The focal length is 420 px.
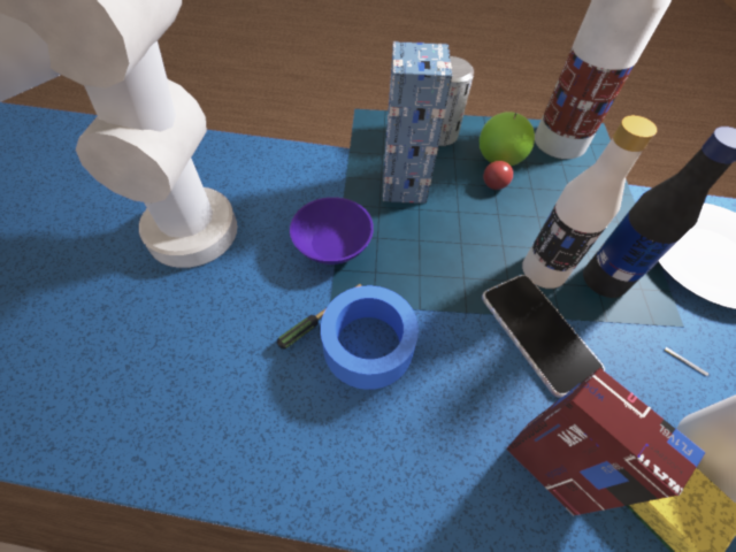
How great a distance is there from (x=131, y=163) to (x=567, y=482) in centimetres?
51.8

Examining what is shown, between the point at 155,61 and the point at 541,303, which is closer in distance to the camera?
the point at 155,61

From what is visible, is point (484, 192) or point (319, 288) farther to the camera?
point (484, 192)

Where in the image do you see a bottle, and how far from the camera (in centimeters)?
(659, 219), 44.1 centimeters

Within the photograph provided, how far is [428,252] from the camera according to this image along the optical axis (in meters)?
0.589

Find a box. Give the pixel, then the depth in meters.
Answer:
(605, 449), 0.313 meters

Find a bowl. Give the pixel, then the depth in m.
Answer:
[331, 230], 0.601 m

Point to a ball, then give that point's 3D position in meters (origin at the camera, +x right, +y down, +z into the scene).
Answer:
[498,175], at (0.194, -0.149, 0.627)

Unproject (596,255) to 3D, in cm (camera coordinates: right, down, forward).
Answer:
(29.4, -2.6, 54.5)

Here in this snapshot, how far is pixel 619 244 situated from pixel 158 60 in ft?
1.718

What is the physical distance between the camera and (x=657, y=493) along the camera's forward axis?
0.971 ft

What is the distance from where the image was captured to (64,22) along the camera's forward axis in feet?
1.019

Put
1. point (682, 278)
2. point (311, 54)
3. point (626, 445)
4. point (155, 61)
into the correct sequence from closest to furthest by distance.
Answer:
point (626, 445) → point (155, 61) → point (682, 278) → point (311, 54)

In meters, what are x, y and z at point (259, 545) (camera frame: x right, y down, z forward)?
(-0.288, 0.715, 1.121)

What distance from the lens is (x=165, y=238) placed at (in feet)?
1.796

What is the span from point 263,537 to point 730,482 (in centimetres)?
108.5

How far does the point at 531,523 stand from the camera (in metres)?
0.410

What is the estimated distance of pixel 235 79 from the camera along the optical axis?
7.519 ft

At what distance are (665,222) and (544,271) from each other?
0.139m

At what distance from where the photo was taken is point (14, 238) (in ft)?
1.919

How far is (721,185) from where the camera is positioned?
6.330 feet
